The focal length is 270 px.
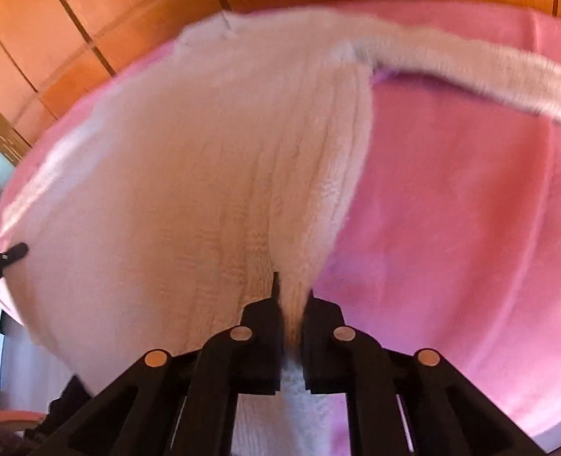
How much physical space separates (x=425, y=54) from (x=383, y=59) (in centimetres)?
4.1

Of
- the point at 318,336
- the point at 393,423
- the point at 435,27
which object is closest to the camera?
the point at 393,423

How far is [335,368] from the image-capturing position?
2.75 inches

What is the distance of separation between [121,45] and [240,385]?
81.0 centimetres

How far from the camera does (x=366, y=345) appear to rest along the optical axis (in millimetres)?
73

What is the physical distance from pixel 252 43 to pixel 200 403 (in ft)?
1.208

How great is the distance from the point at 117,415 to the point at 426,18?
53.9 centimetres

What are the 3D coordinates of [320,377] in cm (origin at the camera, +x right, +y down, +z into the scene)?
(1.1, 4.2, 6.8)

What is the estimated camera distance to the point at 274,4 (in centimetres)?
44.0

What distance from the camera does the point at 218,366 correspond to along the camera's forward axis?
66 millimetres

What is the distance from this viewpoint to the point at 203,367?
66mm

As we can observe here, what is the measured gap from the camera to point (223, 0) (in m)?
0.433

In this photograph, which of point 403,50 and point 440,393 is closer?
point 440,393

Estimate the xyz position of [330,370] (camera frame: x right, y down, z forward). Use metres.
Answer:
(0.014, 0.041, 0.069)

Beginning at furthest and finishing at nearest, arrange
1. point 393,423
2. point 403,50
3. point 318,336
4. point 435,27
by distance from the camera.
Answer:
point 435,27
point 403,50
point 318,336
point 393,423

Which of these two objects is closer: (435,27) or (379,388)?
(379,388)

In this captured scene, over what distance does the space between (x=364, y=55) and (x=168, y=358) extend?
10.57 inches

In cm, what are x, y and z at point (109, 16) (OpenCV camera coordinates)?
(-44.1, -52.4, 42.9)

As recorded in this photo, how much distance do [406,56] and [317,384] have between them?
0.847 ft

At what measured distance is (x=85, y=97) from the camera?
616 millimetres

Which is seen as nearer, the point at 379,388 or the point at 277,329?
the point at 379,388

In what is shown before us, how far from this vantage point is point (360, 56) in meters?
0.212

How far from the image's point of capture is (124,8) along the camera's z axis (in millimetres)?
419
